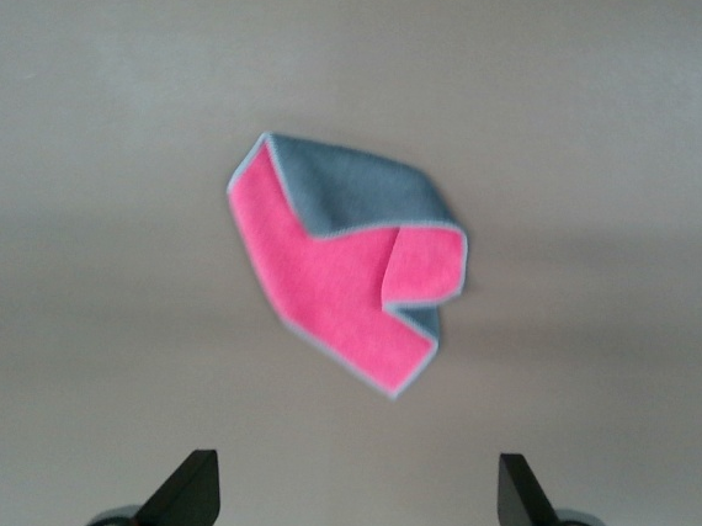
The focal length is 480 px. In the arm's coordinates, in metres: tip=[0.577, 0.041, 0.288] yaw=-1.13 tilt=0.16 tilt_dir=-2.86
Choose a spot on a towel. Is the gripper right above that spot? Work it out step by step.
Towel: pixel (357, 249)
Going straight down, the gripper lands at: (386, 274)
Gap right in the picture ~ -0.027 m
Gap up in the picture ~ 0.020 m
Picture right, in the arm's axes = (cos(yaw), sin(yaw)) = (cos(-1.13), sin(-1.13)) = (0.427, -0.904)
Picture up, in the arm's axes = (-sin(yaw), cos(yaw)) = (0.904, 0.427)
Move = gap right * picture right + gap up * picture up = -0.027 * (0.427, -0.904) + 0.020 * (0.904, 0.427) = (0.007, 0.033) m
Goal = tip + move = (0.577, 0.041) + (0.007, 0.033) = (0.584, 0.074) m
Length of the move = sqrt(0.007**2 + 0.033**2) = 0.034 m
Lined up (within 0.02 m)? 0.034 >= 0.02, so no
